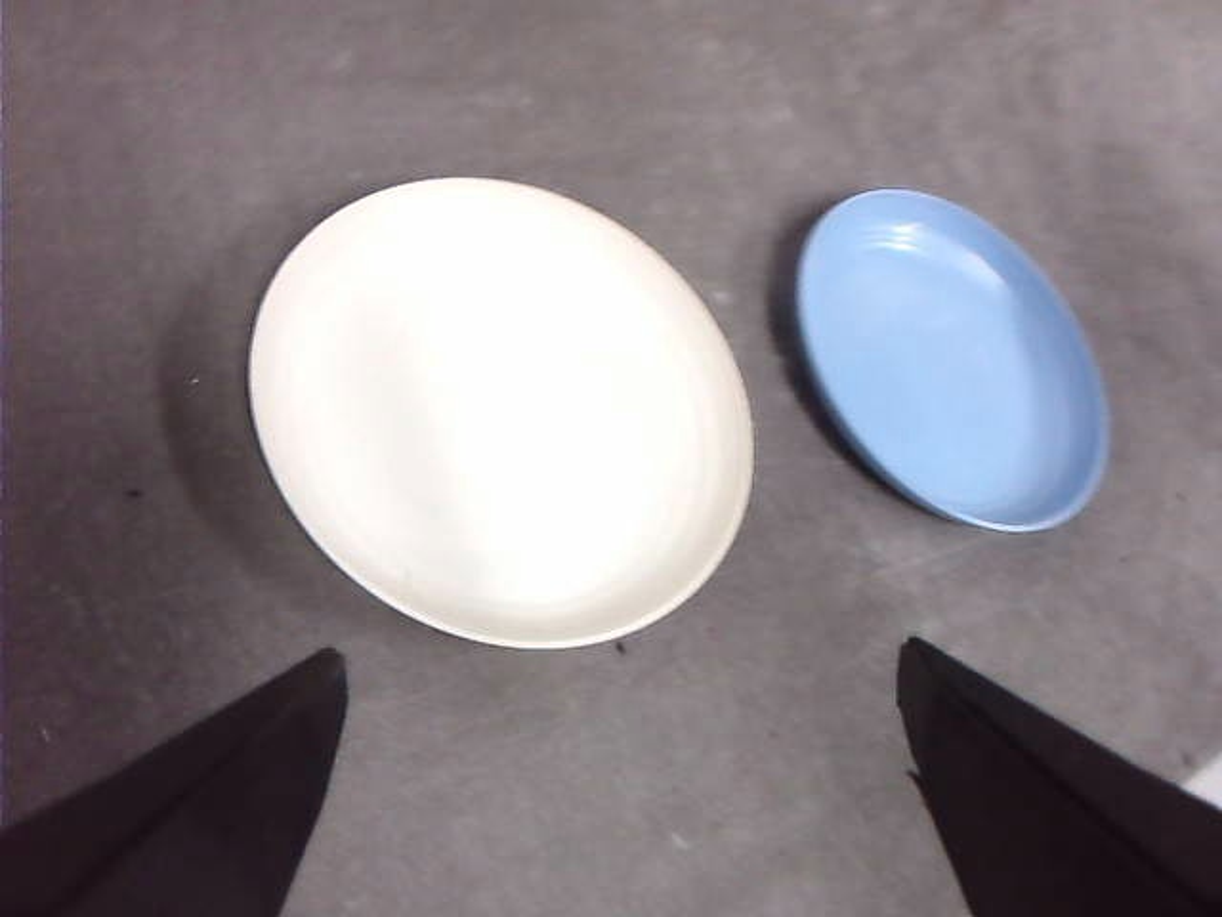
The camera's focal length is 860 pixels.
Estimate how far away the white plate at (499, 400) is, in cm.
33.3
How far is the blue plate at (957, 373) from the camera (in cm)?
45.1
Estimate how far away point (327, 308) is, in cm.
33.5
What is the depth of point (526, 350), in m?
0.377
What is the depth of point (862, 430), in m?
0.436
